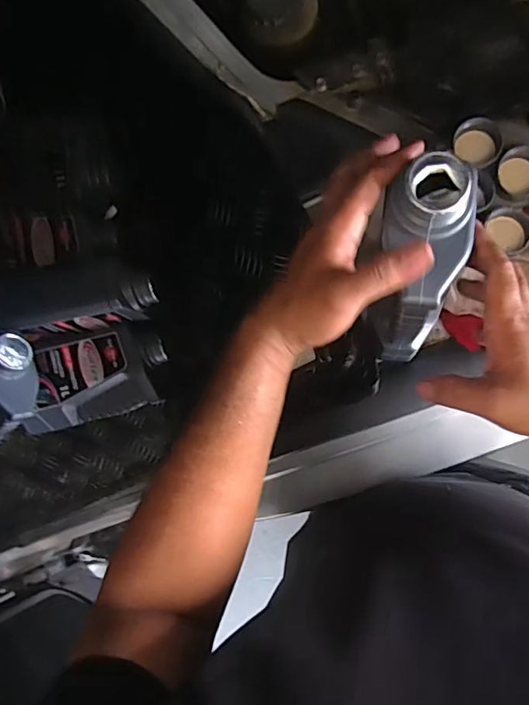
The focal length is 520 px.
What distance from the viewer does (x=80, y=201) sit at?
0.75 metres

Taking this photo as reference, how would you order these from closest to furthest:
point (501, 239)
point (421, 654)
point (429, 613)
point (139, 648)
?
point (421, 654) < point (429, 613) < point (139, 648) < point (501, 239)

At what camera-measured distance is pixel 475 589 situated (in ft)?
0.90

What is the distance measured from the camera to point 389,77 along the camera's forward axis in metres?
0.59

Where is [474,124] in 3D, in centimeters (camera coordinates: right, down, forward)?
(21.7, -23.0, 54.8)

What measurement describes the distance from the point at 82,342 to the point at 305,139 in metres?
0.38

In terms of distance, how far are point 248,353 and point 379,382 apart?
204 millimetres

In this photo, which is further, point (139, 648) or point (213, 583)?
point (213, 583)

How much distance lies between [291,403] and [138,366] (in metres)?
0.25

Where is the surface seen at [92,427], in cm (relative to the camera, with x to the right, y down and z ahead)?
(-24.2, 11.1, 75.6)

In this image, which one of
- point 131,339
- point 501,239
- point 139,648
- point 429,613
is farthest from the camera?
point 131,339

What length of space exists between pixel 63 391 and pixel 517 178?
2.022ft

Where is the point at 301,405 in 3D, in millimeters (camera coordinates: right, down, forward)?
(41, 59, 557)

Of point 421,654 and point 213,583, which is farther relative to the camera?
point 213,583

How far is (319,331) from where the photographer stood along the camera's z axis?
352 mm

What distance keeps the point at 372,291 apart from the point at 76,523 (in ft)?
2.12

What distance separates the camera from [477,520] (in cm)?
33.6

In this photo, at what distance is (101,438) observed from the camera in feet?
2.51

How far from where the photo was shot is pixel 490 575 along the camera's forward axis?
0.28 meters

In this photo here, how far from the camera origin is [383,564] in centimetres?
30.0

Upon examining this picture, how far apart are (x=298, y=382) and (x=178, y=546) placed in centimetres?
25.4

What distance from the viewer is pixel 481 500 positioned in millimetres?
371

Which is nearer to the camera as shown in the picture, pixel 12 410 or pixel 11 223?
pixel 12 410
